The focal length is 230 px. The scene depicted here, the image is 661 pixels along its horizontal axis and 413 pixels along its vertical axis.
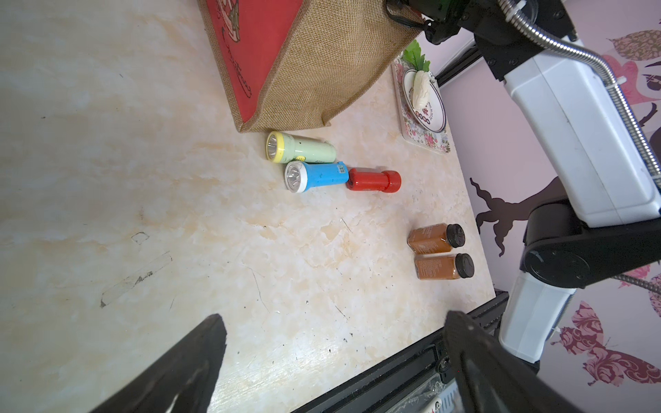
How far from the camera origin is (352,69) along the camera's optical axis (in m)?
0.330

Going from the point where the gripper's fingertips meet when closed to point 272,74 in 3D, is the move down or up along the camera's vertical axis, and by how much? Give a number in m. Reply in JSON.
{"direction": "up", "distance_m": 0.184}

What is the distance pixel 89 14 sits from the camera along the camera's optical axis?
0.285 m

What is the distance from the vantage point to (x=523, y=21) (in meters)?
0.190

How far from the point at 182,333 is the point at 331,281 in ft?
0.687

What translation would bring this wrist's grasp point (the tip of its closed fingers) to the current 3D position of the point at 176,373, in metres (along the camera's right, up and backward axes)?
(-0.048, 0.000, 0.025)

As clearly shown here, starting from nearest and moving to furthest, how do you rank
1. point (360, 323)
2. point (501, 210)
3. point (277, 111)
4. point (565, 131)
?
1. point (565, 131)
2. point (277, 111)
3. point (360, 323)
4. point (501, 210)

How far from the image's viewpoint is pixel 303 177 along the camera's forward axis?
1.146 ft

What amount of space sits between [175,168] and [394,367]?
46.4 cm

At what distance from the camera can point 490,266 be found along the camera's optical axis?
77.3 cm

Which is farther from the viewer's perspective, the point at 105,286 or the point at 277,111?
the point at 277,111

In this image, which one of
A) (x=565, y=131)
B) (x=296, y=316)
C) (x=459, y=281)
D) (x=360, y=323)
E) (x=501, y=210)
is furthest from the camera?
(x=501, y=210)

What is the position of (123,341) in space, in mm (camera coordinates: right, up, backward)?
(-212, -136, -233)

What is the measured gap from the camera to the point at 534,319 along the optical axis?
1.137 feet

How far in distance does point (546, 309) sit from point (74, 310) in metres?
0.564

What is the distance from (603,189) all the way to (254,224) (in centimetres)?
40.2

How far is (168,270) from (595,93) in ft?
1.511

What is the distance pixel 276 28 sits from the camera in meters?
0.236

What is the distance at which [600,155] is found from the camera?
0.723 feet

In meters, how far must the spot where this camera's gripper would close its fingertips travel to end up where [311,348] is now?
0.291

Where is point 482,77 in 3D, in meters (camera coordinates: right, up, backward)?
(0.518, 0.390, -0.799)

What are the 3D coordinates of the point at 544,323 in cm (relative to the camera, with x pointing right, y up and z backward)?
(31.5, -17.5, -34.2)

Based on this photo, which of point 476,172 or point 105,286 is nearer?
point 105,286

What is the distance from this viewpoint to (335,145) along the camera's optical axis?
470mm

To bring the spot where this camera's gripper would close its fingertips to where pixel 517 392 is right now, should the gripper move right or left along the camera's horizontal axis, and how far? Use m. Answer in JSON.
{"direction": "right", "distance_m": 0.050}

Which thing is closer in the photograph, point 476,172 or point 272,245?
point 272,245

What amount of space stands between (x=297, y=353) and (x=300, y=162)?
26.2 centimetres
